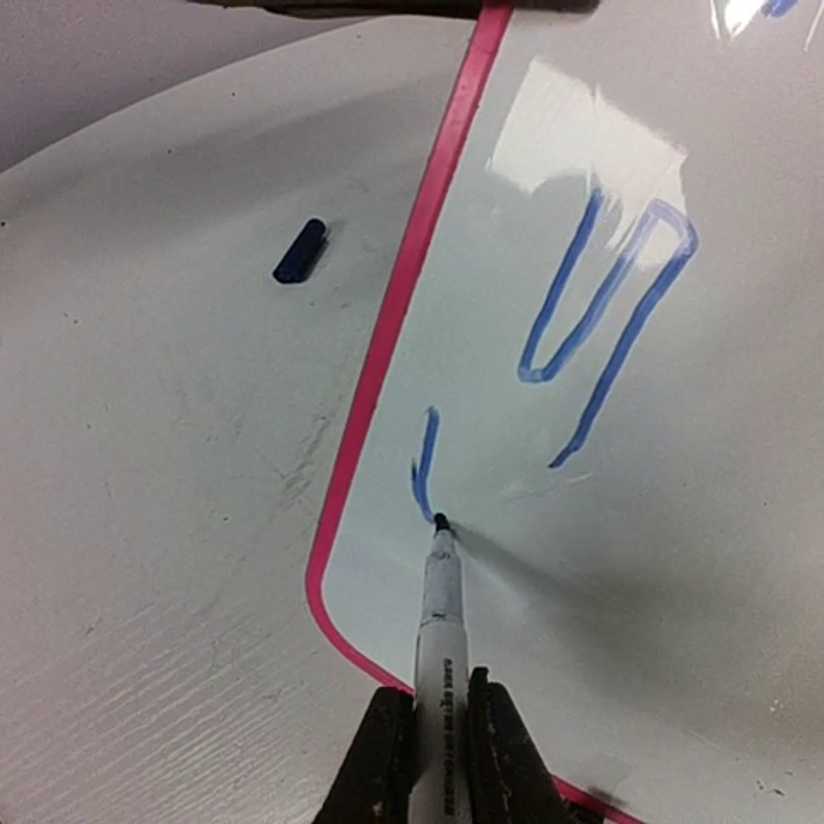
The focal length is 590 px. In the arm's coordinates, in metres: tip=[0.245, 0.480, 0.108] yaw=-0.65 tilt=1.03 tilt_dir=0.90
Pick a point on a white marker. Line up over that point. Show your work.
White marker: at (440, 793)
Spot straight below the gripper: (433, 730)
Error right in the image ≈ -0.003 m
Error up in the image ≈ -0.013 m
Image right, in the arm's axes = (cos(yaw), sin(yaw)) = (cos(-0.65), sin(-0.65)) = (0.796, -0.605)
Image up, in the arm's axes = (-sin(yaw), cos(yaw)) = (0.605, 0.796)
Move = error right × image right + error up × image up = -0.003 × (0.796, -0.605) + (-0.013) × (0.605, 0.796) = (-0.010, -0.009) m
New position = tip + move = (0.245, 0.480) + (-0.010, -0.009) = (0.235, 0.471) m
Length of the move = √((-0.010)² + (-0.009)²) = 0.013 m
Lined up to begin with (within 0.02 m)? 0.013 < 0.02, so yes
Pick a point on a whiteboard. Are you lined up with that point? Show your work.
Whiteboard: at (692, 385)
Spot straight below the gripper: (433, 730)
Error right in the image ≈ 0.046 m
Error up in the image ≈ 0.052 m
Image right, in the arm's axes = (cos(yaw), sin(yaw)) = (cos(-0.65), sin(-0.65)) = (0.796, -0.605)
Image up, in the arm's axes = (-sin(yaw), cos(yaw)) = (0.605, 0.796)
Move = error right × image right + error up × image up = 0.046 × (0.796, -0.605) + 0.052 × (0.605, 0.796) = (0.068, 0.014) m
New position = tip + move = (0.245, 0.480) + (0.068, 0.014) = (0.313, 0.494) m
Length of the move = √(0.068² + 0.014²) = 0.069 m
Lined up (within 0.02 m)? 0.069 ≥ 0.02, so no
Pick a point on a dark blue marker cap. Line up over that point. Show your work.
Dark blue marker cap: at (302, 253)
Spot straight below the gripper: (433, 730)
Error right in the image ≈ -0.068 m
Error up in the image ≈ 0.222 m
Image right, in the arm's axes = (cos(yaw), sin(yaw)) = (cos(-0.65), sin(-0.65)) = (0.796, -0.605)
Image up, in the arm's axes = (-sin(yaw), cos(yaw)) = (0.605, 0.796)
Move = error right × image right + error up × image up = -0.068 × (0.796, -0.605) + 0.222 × (0.605, 0.796) = (0.080, 0.218) m
New position = tip + move = (0.245, 0.480) + (0.080, 0.218) = (0.325, 0.698) m
Length of the move = √(0.080² + 0.218²) = 0.232 m
Lined up to begin with (within 0.02 m)? 0.232 ≥ 0.02, so no
